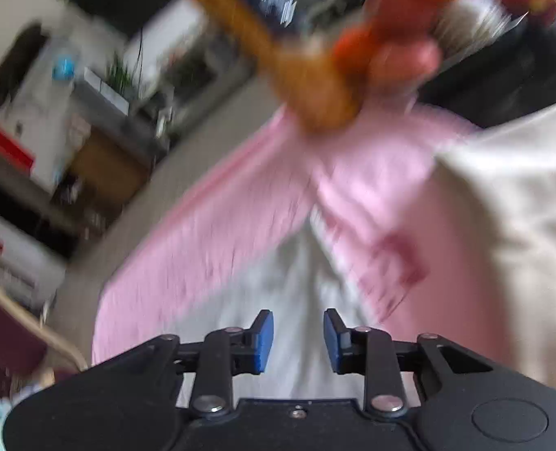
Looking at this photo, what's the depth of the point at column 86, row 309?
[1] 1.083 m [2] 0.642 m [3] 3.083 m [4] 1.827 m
4
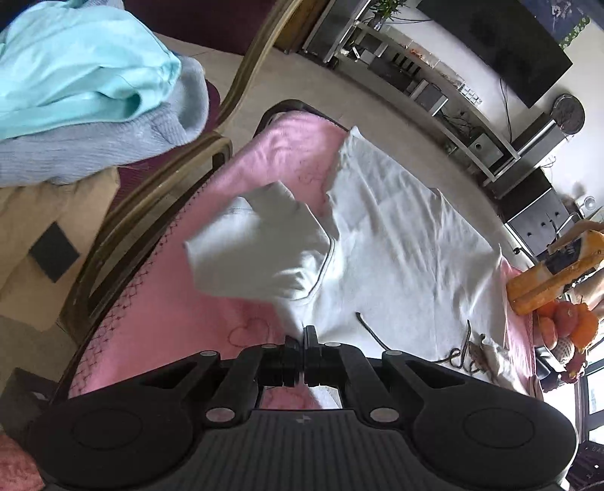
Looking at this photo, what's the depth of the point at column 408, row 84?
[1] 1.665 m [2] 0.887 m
1
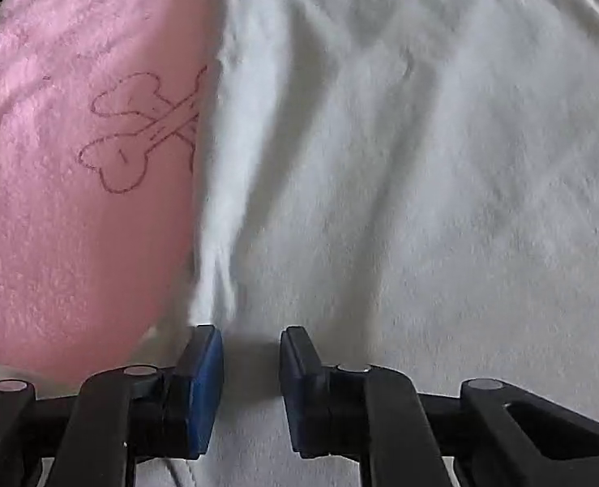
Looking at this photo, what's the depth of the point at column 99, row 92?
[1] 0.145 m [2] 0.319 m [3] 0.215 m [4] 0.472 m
3
